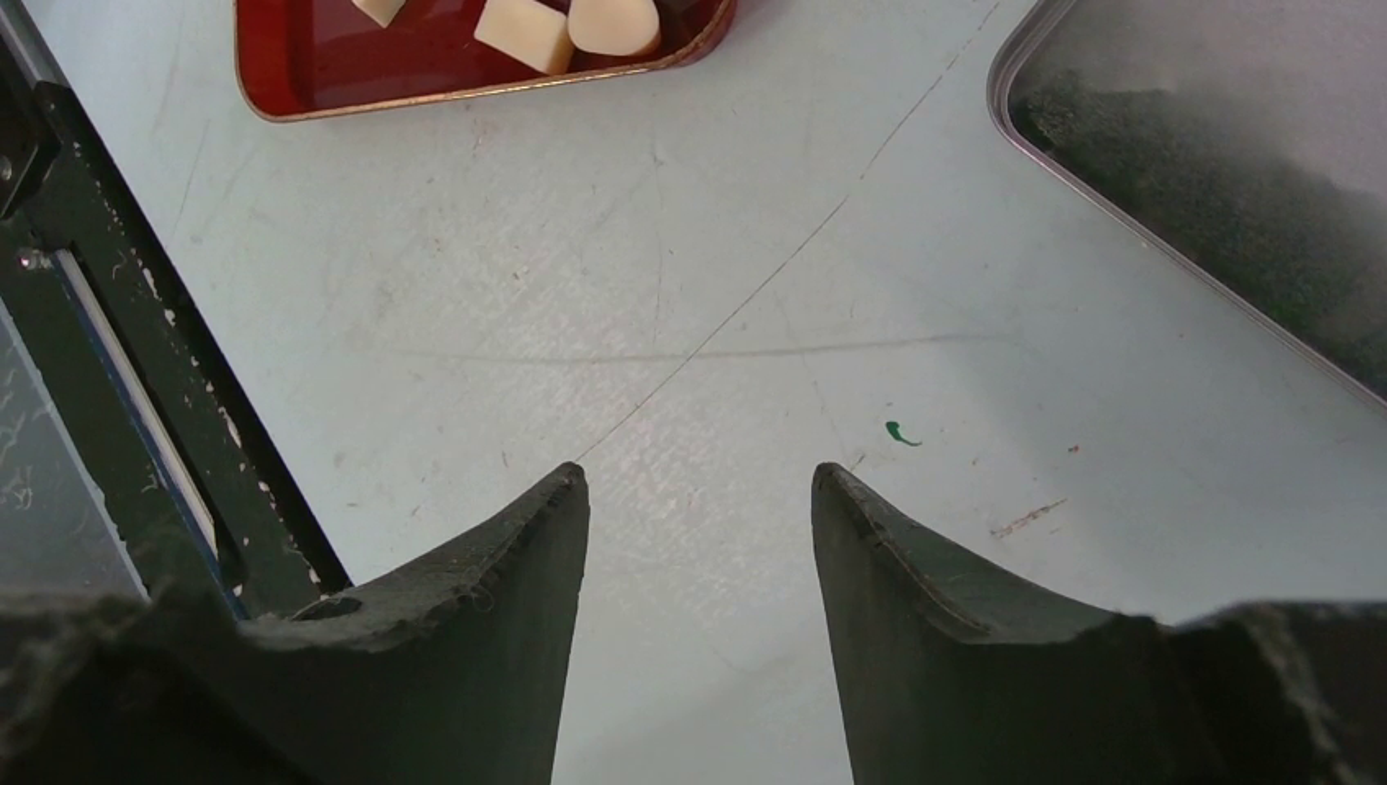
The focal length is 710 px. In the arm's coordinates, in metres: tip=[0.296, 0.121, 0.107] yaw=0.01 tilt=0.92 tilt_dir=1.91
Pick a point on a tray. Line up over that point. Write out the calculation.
Tray: pixel (324, 66)
Going straight down, the gripper lands at: (817, 436)
Error right in the image ≈ -0.225 m
Error up in the image ≈ 0.165 m
Image right, in the arm's axes = (cos(yaw), sin(yaw)) = (cos(0.01), sin(0.01)) = (1.000, 0.010)
Image up, in the arm's axes = (-sin(yaw), cos(yaw)) = (-0.010, 1.000)
Move = error right × image right + error up × image up = -0.225 × (1.000, 0.010) + 0.165 × (-0.010, 1.000) = (-0.227, 0.163) m
Goal = tip + move = (0.296, 0.121) + (-0.227, 0.163) = (0.069, 0.284) m
Length of the move = √((-0.227)² + 0.163²) = 0.279 m
Lined up before the move (within 0.02 m)? 0.279 ≥ 0.02, so no
